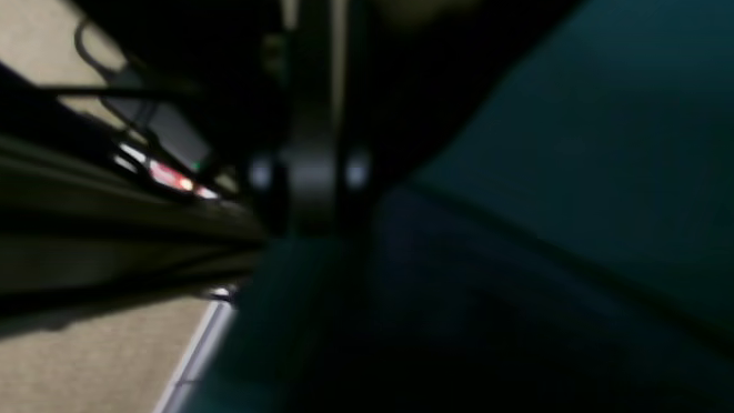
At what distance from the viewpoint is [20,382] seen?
866 mm

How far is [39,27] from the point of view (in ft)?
2.850

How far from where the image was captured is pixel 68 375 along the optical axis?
2.864 feet

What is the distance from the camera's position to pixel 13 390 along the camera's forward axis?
0.865m
